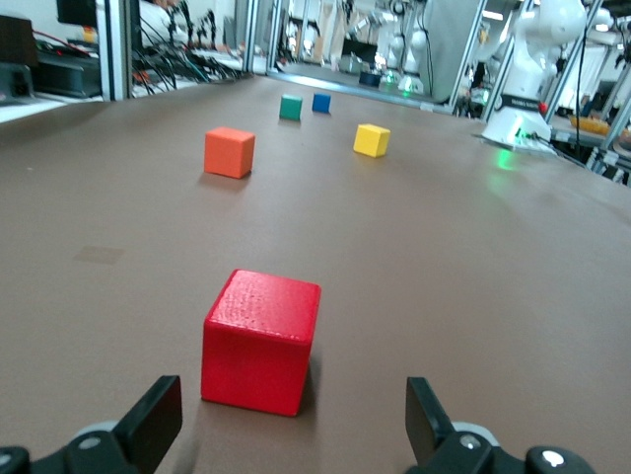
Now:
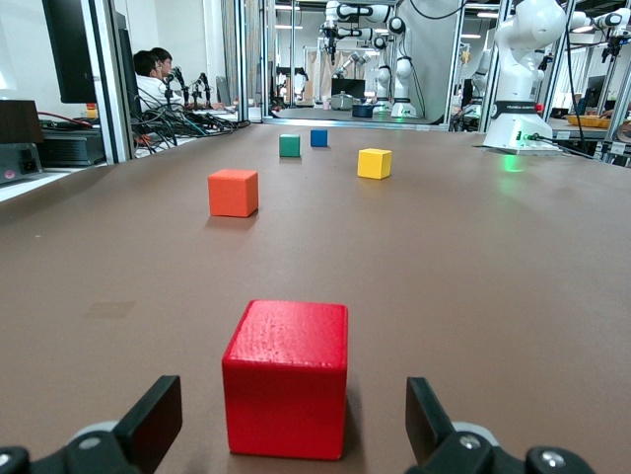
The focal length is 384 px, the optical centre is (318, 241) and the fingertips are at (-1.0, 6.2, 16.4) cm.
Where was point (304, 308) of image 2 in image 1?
[282, 283]
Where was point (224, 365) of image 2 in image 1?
[205, 326]
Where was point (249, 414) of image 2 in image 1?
[222, 369]
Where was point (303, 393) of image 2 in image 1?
[271, 358]
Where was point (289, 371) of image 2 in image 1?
[261, 339]
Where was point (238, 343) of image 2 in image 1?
[219, 307]
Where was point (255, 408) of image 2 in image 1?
[228, 365]
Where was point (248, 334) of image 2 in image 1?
[230, 301]
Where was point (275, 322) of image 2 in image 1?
[255, 293]
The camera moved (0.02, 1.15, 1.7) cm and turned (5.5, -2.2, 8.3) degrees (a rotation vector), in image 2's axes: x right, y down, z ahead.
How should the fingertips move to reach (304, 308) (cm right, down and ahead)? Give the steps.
Match in image 1: (282, 283)
Lens distortion: small
Corrected for the turn = (282, 283) rotated by (-5.5, 2.2, -8.3) degrees = (306, 324)
Shift in y = 324 - 308 = 16 px
Pixels from centre = 324 - 241 = 83 px
Depth = (focal length * move down - pixels from centre * move ahead) / shift = (384 * 1.15 - 83 * 1.7) / 16 = (441.6 - 141.1) / 16 = 300.5 / 16 = 18.8 cm
Right of the camera = (x - centre x) * depth / focal length = (304 - 318) * 18.8 / 384 = -0.7 cm
Down from the camera = (y - centre y) * depth / focal length = (308 - 241) * 18.8 / 384 = 3.3 cm
Offset = (right, down, depth) - fingertips = (-0.7, 3.3, 18.8) - (-1.0, 6.2, 16.4) = (0.3, -2.9, 2.4) cm
Is that point where the fingertips would close? no
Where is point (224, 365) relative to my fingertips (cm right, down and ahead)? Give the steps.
Match in image 1: (205, 326)
Lens distortion: small
Corrected for the turn = (205, 326) rotated by (-5.5, 2.2, -8.3) degrees = (234, 379)
Shift in y = 379 - 365 = 14 px
Pixels from centre = 379 - 241 = 138 px
Depth = (focal length * move down - pixels from centre * move ahead) / shift = (384 * 1.15 - 138 * 1.7) / 14 = (441.6 - 234.6) / 14 = 207 / 14 = 14.8 cm
Right of the camera = (x - centre x) * depth / focal length = (224 - 318) * 14.8 / 384 = -3.6 cm
Down from the camera = (y - centre y) * depth / focal length = (365 - 241) * 14.8 / 384 = 4.8 cm
Offset = (right, down, depth) - fingertips = (-3.6, 4.8, 14.8) - (-1.0, 6.2, 16.4) = (-2.6, -1.4, -1.6) cm
Is that point where the fingertips would close? maybe
